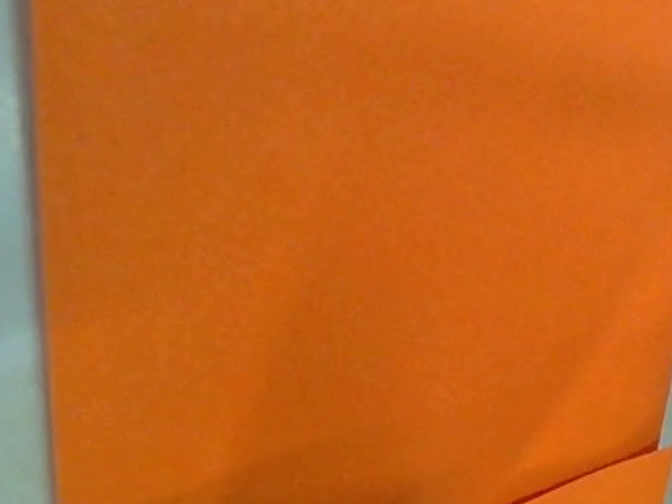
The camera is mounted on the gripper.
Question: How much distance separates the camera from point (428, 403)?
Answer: 87 millimeters.

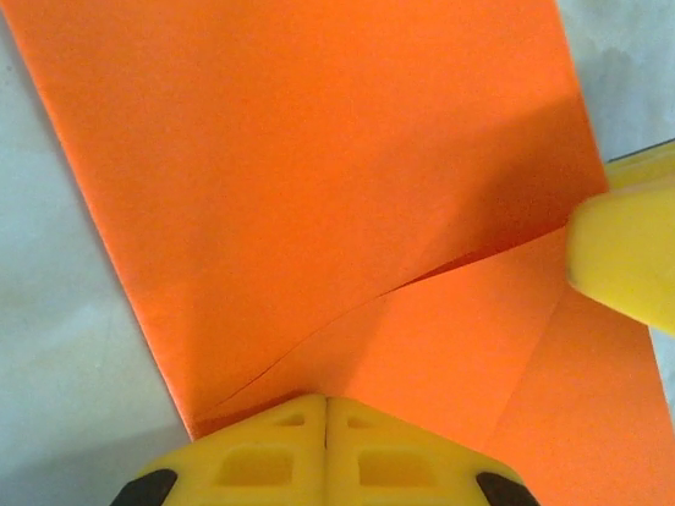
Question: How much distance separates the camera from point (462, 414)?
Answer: 112 millimeters.

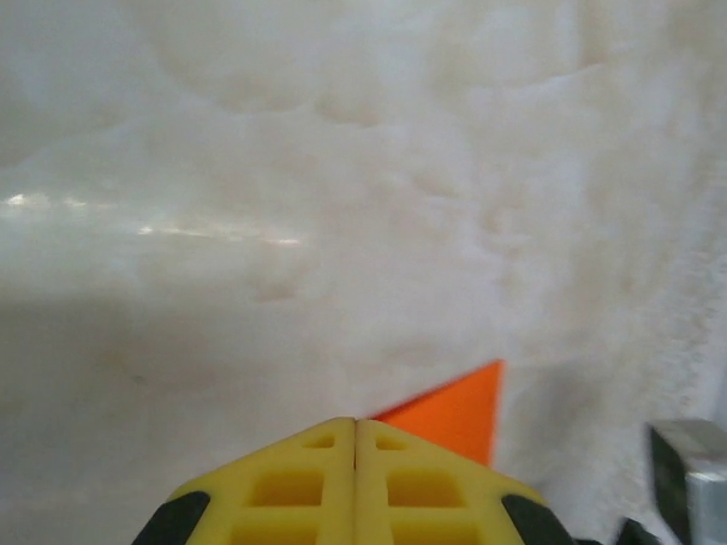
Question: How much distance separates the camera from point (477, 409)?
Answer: 182 millimeters.

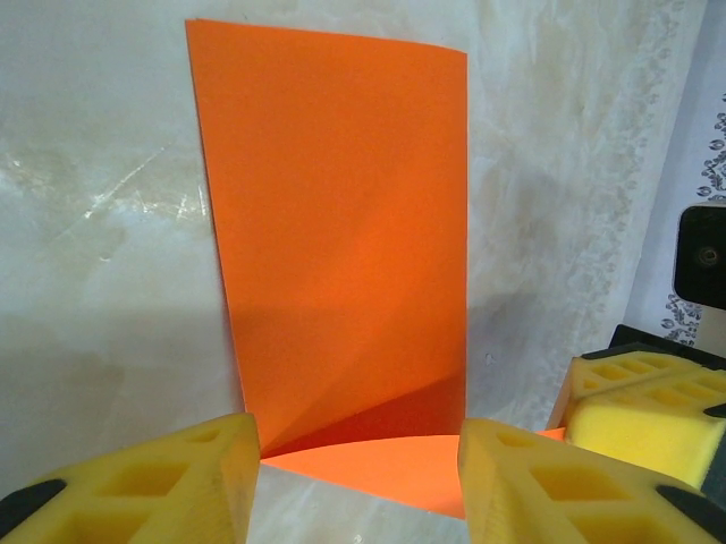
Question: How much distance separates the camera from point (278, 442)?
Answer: 120 millimeters.

